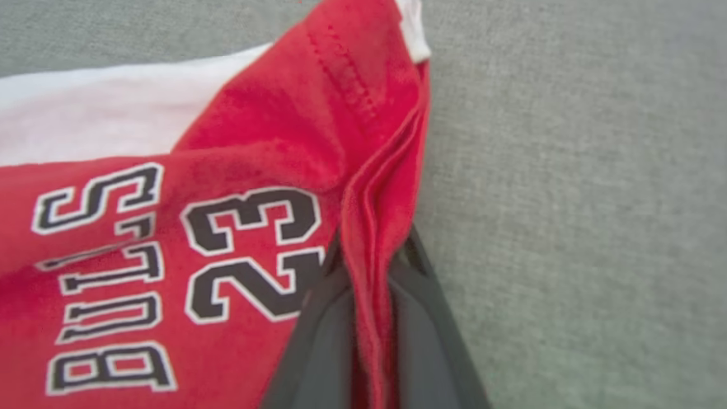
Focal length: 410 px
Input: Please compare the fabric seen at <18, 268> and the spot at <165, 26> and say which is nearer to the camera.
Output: The fabric seen at <18, 268>
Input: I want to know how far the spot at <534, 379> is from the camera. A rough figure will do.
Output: 9 centimetres
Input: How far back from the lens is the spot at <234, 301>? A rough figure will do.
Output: 9 centimetres
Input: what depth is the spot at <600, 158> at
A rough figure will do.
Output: 10 centimetres
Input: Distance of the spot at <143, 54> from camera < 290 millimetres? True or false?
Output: True
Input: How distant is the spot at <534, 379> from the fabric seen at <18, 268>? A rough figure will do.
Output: 12 centimetres
